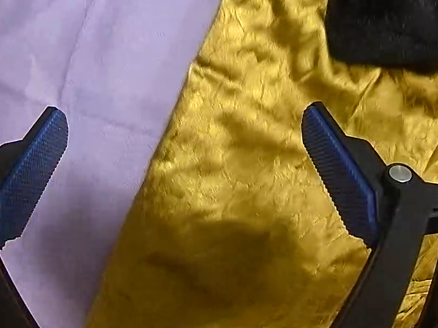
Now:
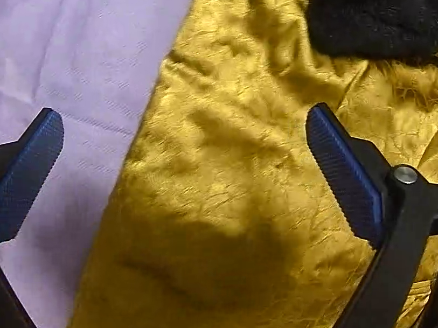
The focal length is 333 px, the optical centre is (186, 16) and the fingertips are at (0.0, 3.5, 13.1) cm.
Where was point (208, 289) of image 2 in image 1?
[228, 286]
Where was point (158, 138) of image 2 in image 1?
[186, 140]
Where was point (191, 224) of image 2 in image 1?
[215, 223]
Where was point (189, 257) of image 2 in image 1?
[211, 255]
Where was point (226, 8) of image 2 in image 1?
[252, 18]
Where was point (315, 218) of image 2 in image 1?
[332, 217]
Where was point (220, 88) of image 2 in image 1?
[245, 93]
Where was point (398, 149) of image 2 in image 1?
[408, 152]
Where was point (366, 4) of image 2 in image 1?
[380, 15]
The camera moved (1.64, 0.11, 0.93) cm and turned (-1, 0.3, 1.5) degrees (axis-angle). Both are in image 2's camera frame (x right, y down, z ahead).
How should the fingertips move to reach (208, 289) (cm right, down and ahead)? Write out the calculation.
Match in image 1: (228, 286)
Lens distortion: too large to triangulate
Estimated depth ≈ 13.9 cm
Right of the camera ≈ 1.2 cm
Down from the camera ≈ 15.3 cm
From the fingertips = (right, down, depth) − fingertips = (1.2, 15.3, 13.9) − (0.0, 3.5, 13.1) = (1.2, 11.8, 0.8) cm
Would closing now pinch that exact spot? no
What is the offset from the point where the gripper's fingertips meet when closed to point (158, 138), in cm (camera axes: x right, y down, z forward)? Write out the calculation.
Match in image 1: (186, 140)
Lens distortion: small
Without the rotation = (186, 140) rotated by (1, -0.3, -1.5) degrees = (187, 133)
Parallax in x = 187 − 158 = 29 px
Pixels from centre = 187 − 186 = 1 px
Depth = (focal length × move right − pixels from centre × move ahead) ÷ parallax = (333 × 1.64 − 1 × 0.93) ÷ 29 = (546.12 − 0.93) ÷ 29 = 545.19 ÷ 29 = 18.8 cm
Right of the camera ≈ -1.7 cm
Down from the camera ≈ 7.3 cm
From the fingertips = (right, down, depth) − fingertips = (-1.7, 7.3, 18.8) − (0.0, 3.5, 13.1) = (-1.7, 3.8, 5.7) cm
Would closing now pinch that exact spot? no
